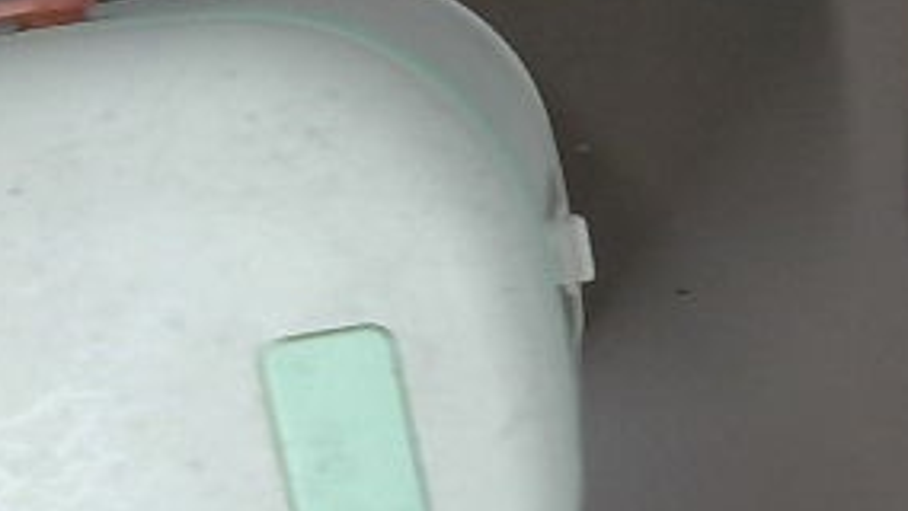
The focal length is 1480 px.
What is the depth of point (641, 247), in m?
0.47
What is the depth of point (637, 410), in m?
0.48
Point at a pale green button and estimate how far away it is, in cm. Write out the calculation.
Position in the image: (337, 388)
Opposite edges: (283, 454), (411, 428)
Size in pixels = √((411 − 283)² + (454 − 428)²) = 131 px
True size ≈ 2.5 cm
Distance = focal length × true size ÷ size in pixels = 1480 × 2.5 ÷ 131 = 28.2 cm
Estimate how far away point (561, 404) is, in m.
0.31
